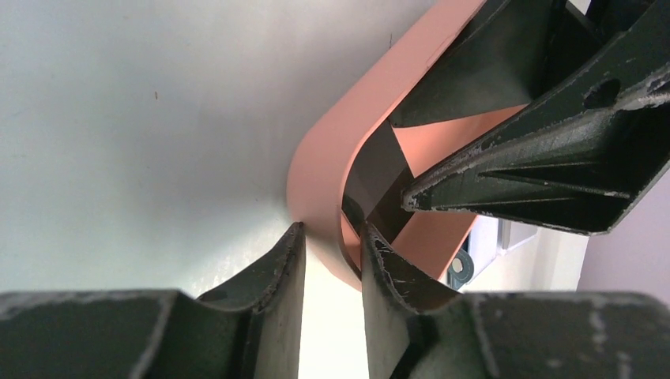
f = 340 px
sensor-to-spot at (632, 229) distance	63.0 cm
the spot at (336, 204) observed depth	12.3 cm
distance camera to the spot at (476, 69)	16.3 cm
